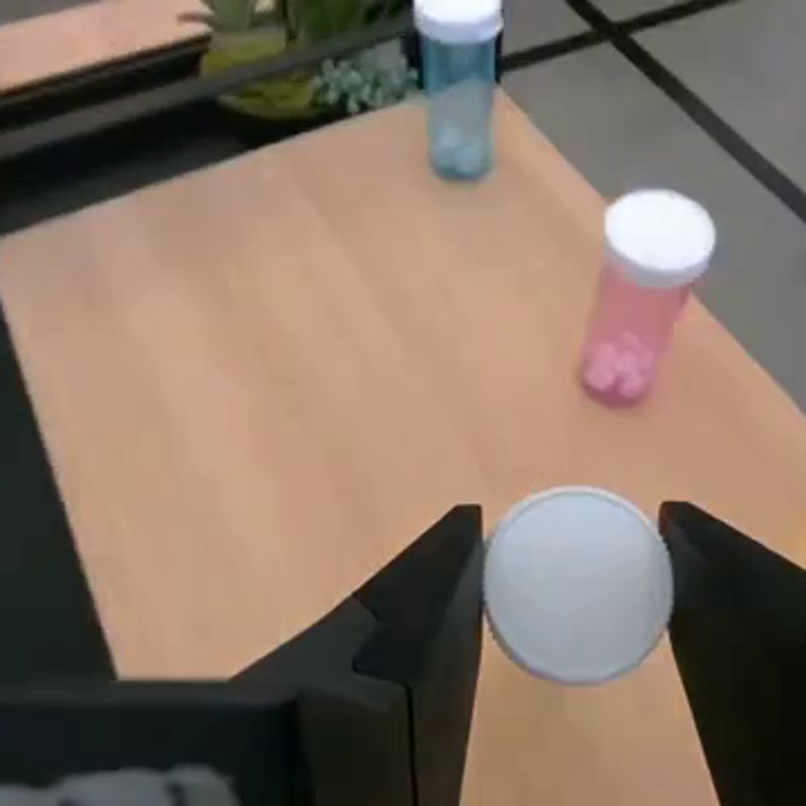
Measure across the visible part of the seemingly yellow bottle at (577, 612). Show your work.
True span ≈ 2.6 cm
Edges: (577, 486), (577, 683)
Apparent span = 683 - 486 = 197 px
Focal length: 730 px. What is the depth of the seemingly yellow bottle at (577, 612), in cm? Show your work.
Depth = focal length × true span / apparent span = 730 × 2.6 / 197 = 9.6 cm
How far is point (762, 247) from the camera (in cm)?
163.1
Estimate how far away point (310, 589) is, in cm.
18.3
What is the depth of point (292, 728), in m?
0.035
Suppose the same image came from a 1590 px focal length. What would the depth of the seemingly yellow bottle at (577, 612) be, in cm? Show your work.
Depth = focal length × true span / apparent span = 1590 × 2.6 / 197 = 21.0 cm
